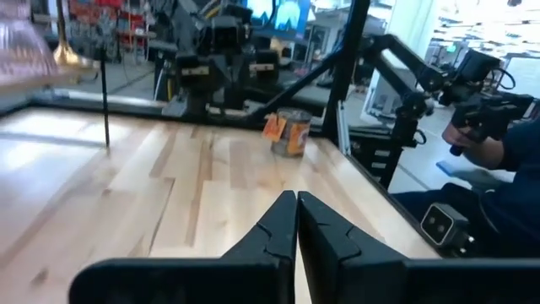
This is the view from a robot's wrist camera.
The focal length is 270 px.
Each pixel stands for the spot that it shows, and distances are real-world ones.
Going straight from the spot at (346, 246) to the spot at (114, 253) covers 28.4 cm.
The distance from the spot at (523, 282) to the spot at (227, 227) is 33.5 cm.
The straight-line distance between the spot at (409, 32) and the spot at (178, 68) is 348.5 cm.
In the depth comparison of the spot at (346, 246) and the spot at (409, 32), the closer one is the spot at (346, 246).
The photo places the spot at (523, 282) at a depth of 3.6 cm.
